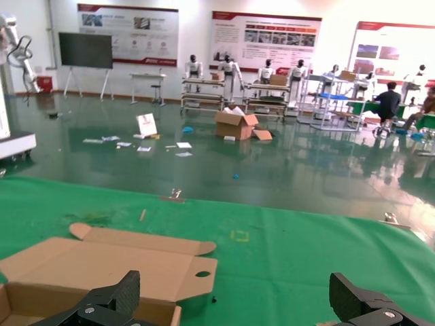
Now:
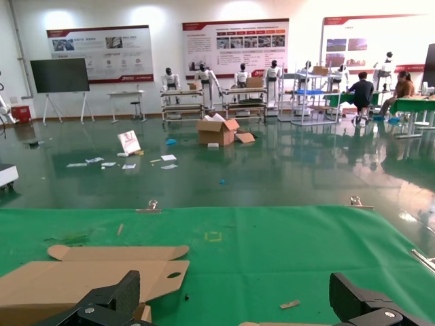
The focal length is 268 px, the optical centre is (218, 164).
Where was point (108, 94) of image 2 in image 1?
[130, 75]
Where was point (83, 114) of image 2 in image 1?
[104, 91]
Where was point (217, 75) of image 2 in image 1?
[241, 68]
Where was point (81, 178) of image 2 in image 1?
[95, 154]
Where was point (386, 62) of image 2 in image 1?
[417, 74]
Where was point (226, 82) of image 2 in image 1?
[249, 76]
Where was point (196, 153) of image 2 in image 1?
[211, 144]
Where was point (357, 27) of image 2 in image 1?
[392, 35]
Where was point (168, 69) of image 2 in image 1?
[192, 56]
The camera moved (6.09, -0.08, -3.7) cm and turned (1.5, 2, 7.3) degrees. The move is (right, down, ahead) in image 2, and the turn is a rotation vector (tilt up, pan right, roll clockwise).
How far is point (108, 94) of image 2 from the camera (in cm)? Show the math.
Same point in image 1: (130, 75)
Lens distortion: small
Corrected for the turn = (130, 75) rotated by (-1.5, -2, -7.3) degrees = (110, 94)
Parallax in x = 110 - 108 = 2 px, too small to triangulate
Estimated depth: about 724.1 cm
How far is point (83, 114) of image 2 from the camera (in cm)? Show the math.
Same point in image 1: (104, 91)
Lens distortion: small
Corrected for the turn = (104, 91) rotated by (-1.5, -2, -7.3) degrees = (85, 113)
Parallax in x = 85 - 83 = 2 px, too small to triangulate
Estimated depth: about 737.4 cm
